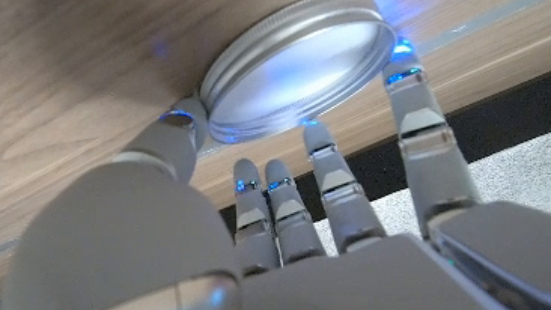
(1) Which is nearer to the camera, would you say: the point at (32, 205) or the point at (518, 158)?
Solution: point at (32, 205)
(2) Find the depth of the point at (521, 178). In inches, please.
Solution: 15
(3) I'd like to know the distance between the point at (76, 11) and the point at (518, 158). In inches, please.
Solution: 16
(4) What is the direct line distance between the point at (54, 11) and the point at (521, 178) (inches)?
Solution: 16
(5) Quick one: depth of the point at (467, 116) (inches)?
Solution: 17
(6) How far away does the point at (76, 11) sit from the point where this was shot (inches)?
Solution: 3
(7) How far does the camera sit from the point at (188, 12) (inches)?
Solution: 4
